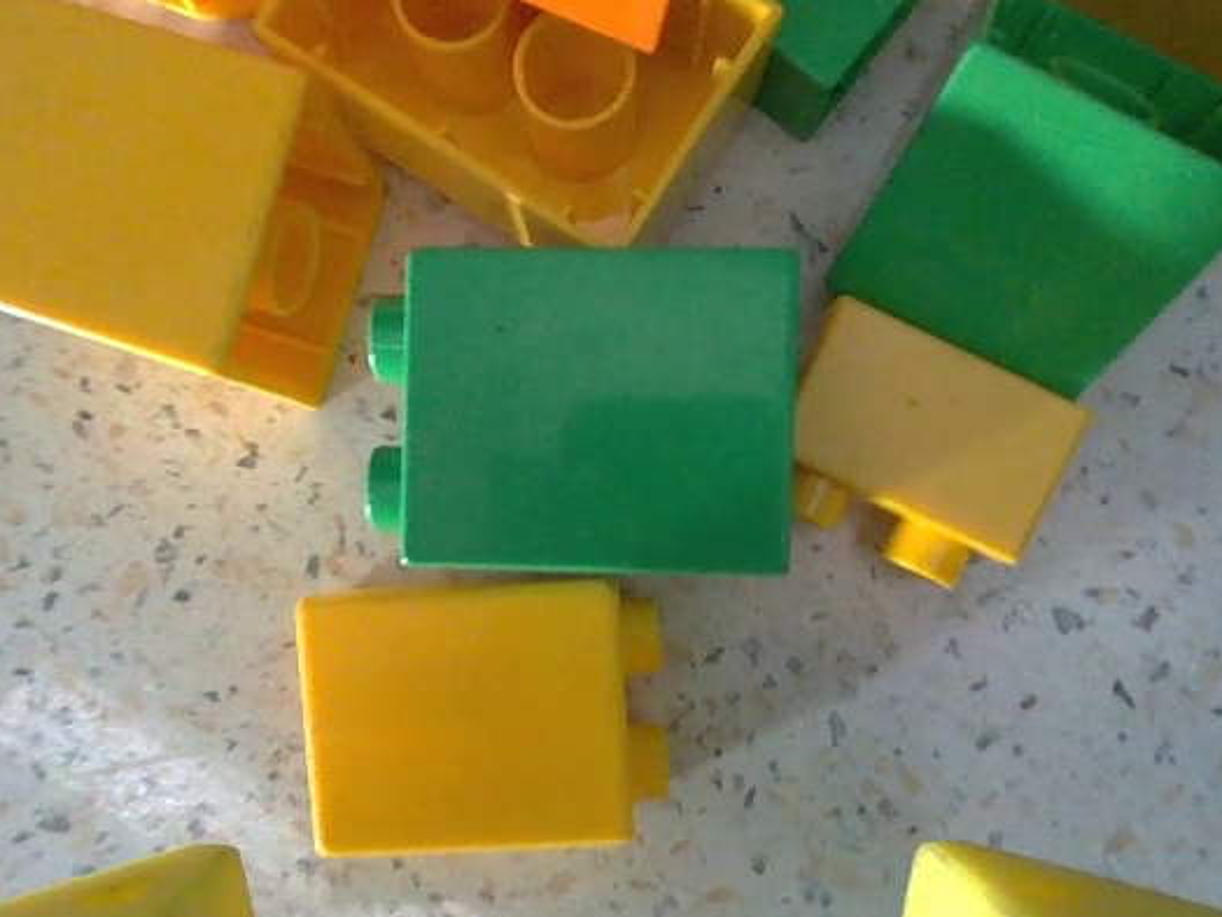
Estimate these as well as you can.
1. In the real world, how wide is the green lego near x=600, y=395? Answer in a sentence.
I'd estimate 4 cm.
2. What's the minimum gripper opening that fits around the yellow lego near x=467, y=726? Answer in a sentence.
It measures about 4 cm.
